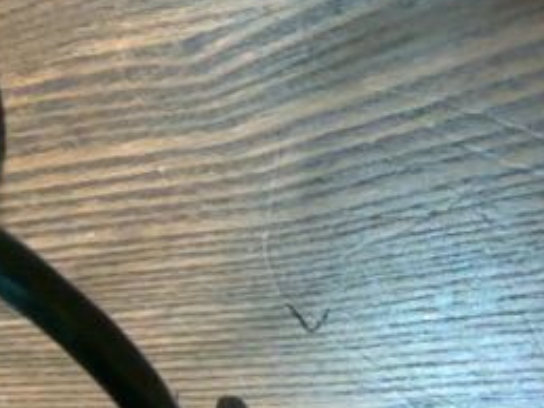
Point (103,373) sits 0.07 m from the camera.
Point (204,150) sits 0.14 m from the camera.
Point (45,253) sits 0.17 m from the camera.
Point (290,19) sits 0.13 m from the camera.
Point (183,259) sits 0.16 m from the camera.
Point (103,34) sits 0.14 m from the camera.
